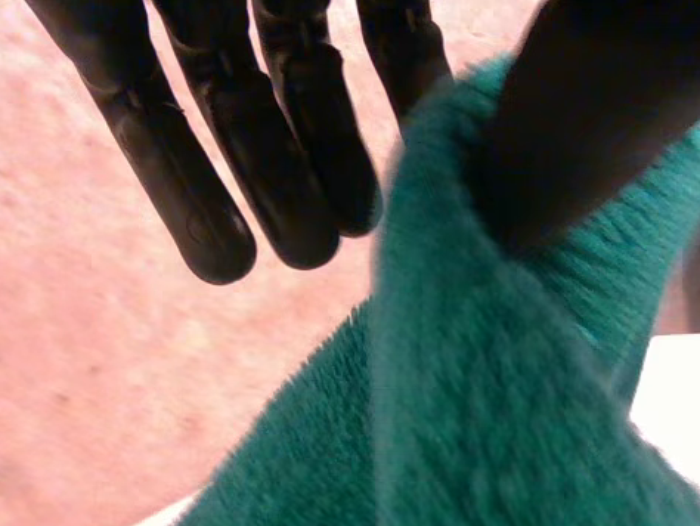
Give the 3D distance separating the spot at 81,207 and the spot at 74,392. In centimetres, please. 19.2 cm
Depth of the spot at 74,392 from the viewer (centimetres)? 59.4 cm
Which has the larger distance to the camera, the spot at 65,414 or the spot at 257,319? The spot at 257,319
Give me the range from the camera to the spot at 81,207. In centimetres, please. 62.5 cm
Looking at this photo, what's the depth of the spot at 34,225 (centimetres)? 59.6 cm
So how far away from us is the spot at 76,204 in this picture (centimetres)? 62.1 cm
